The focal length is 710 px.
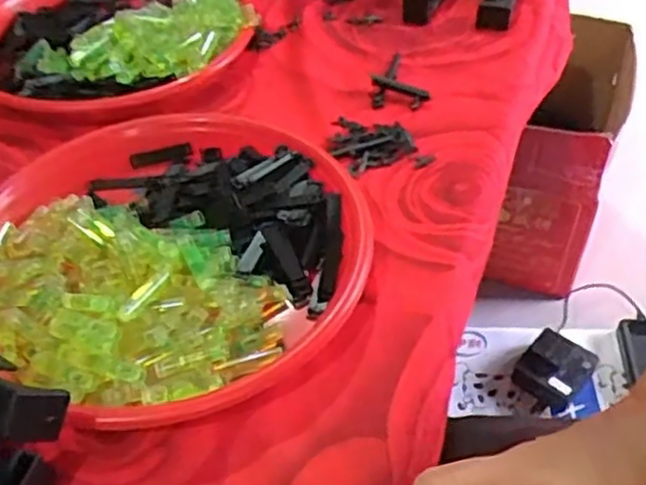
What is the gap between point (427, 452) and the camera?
378mm

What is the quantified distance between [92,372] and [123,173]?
0.195 metres

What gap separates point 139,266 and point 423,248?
17.8 centimetres

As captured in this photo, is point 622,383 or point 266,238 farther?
point 622,383

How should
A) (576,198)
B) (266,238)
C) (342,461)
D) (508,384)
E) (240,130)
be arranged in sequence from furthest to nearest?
(576,198) → (508,384) → (240,130) → (266,238) → (342,461)

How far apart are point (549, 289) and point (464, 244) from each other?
691mm

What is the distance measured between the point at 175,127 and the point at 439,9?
0.991ft

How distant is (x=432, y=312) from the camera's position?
428 millimetres

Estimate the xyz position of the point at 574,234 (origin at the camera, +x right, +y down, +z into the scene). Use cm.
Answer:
(35.4, -1.1, 99.8)

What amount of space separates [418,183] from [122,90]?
0.785ft

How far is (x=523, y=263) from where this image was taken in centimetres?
108.2

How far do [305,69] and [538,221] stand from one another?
0.551m

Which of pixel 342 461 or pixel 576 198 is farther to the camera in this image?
pixel 576 198

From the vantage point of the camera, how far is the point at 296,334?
16.28 inches

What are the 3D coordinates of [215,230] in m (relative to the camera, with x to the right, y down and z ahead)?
(-0.068, -0.007, 0.454)

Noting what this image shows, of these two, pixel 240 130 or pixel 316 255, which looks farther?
pixel 240 130

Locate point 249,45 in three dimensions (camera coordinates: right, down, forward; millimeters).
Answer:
(-65, -173, 628)

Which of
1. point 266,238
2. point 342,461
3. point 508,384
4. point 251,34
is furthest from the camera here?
point 508,384

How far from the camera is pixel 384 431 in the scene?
1.227ft

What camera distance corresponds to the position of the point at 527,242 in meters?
1.061

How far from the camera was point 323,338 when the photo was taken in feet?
1.256

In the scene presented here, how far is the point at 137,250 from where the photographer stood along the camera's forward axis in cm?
43.1

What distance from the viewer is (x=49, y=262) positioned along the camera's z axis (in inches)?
17.53
